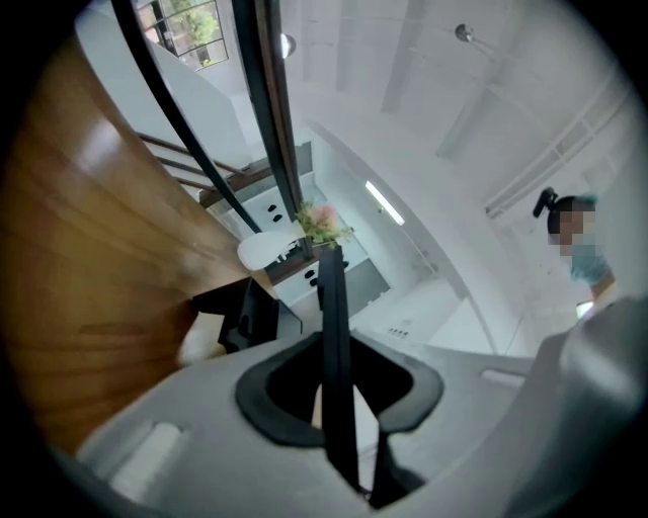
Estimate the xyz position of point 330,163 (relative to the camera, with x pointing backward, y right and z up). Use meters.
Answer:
(-3.573, 0.015, 2.425)

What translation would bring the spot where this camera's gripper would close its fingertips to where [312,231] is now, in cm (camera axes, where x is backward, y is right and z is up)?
(-33.1, -5.9, 13.0)

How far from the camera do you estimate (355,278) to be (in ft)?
11.468

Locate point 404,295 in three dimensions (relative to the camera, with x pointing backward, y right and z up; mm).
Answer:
(-3367, 1769, -921)

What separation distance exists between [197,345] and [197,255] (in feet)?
0.497

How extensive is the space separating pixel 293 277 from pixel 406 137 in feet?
11.779

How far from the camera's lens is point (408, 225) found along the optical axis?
1.758 meters

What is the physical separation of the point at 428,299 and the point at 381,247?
180.5 centimetres

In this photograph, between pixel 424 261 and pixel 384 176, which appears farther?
pixel 424 261

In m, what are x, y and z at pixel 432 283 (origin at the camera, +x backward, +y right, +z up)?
(-2.756, 2.096, -0.542)

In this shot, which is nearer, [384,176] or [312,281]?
[384,176]

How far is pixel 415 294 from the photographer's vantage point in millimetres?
2871

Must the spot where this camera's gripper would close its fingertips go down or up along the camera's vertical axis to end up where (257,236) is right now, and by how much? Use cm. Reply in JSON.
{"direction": "up", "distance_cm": 11.7}

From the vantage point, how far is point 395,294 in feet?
11.109

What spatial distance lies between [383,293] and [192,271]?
143.57 inches

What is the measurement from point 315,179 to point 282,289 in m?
3.070

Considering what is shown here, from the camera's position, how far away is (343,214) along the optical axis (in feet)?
12.638

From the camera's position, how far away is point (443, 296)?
73.31 inches

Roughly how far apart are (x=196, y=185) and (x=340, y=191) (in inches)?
130.52

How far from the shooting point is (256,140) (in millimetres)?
2392

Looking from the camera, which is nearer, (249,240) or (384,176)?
(249,240)

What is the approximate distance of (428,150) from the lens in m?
2.045

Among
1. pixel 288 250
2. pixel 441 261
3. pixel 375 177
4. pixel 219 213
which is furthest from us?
pixel 219 213

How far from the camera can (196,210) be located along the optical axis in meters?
0.258

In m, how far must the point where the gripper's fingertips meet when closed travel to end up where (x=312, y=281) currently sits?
3.316

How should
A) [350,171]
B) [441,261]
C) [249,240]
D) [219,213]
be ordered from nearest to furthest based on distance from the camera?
1. [249,240]
2. [441,261]
3. [219,213]
4. [350,171]

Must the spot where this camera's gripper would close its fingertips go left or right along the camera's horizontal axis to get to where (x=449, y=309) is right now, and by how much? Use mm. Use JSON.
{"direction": "right", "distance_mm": 1377}
